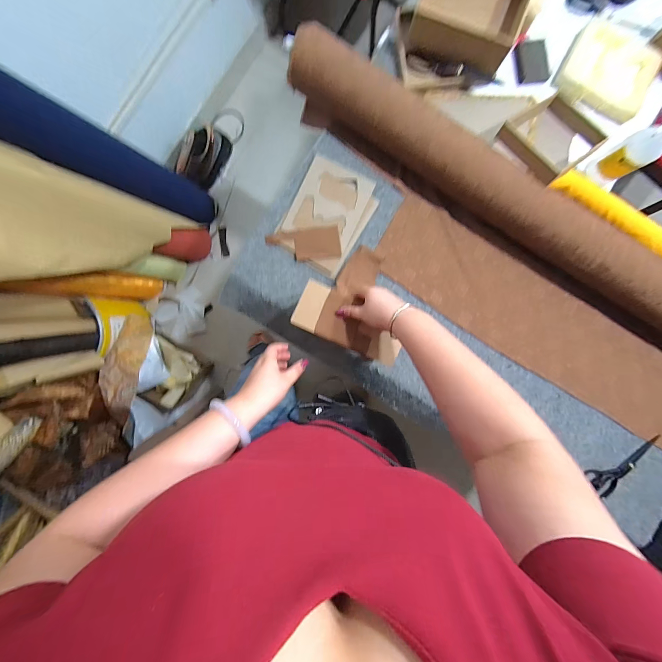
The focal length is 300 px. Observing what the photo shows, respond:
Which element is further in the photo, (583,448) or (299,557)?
(583,448)

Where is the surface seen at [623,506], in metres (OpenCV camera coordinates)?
(0.754, 0.453, 0.786)

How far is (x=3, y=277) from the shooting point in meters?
0.672

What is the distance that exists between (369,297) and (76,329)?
3.534 feet

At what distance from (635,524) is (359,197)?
107.7cm

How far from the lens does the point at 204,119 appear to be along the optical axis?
4.350 feet

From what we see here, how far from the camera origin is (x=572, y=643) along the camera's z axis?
0.526 ft

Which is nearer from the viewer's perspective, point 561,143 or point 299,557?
point 299,557

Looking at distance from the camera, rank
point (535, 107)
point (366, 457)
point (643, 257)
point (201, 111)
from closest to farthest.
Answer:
point (366, 457), point (643, 257), point (535, 107), point (201, 111)

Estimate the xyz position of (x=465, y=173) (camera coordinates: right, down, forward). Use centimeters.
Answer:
(29.6, -34.7, 67.0)

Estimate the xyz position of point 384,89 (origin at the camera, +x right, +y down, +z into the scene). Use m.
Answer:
(0.111, -0.504, 0.636)

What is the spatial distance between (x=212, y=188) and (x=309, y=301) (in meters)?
1.129

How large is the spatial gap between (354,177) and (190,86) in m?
0.911

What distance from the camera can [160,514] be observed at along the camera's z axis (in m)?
0.204

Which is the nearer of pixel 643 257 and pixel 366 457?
pixel 366 457

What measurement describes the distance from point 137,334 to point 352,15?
1.654 meters

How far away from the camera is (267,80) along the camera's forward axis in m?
1.494

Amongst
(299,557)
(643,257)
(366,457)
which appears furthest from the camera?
(643,257)

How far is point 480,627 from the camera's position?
157mm

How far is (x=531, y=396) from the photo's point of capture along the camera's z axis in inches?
31.00

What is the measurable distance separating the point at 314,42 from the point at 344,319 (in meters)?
0.567

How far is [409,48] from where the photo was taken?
70.7 cm

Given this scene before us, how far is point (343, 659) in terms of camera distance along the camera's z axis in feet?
0.511
